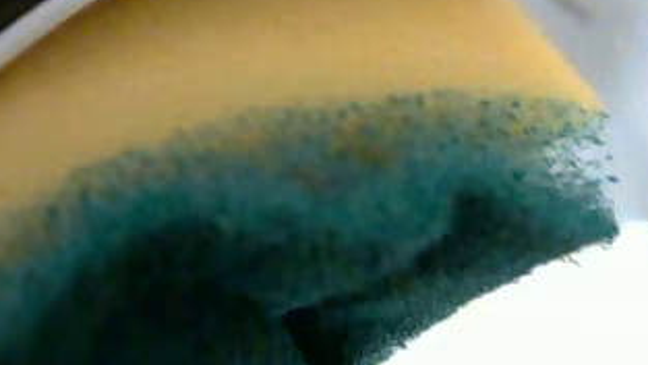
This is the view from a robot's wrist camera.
nearer the camera? the point at (220, 270) or the point at (644, 218)
Answer: point at (220, 270)
nearer the camera? the point at (5, 102) or the point at (646, 137)
Answer: point at (5, 102)
nearer the camera? the point at (189, 154) or the point at (533, 9)
Answer: point at (189, 154)
From this vantage point, how far off is the point at (617, 65) in centimeters?
Answer: 12.7
how far apart the point at (189, 154) and the point at (617, 65)
I need it in centimeters.
Answer: 8.7
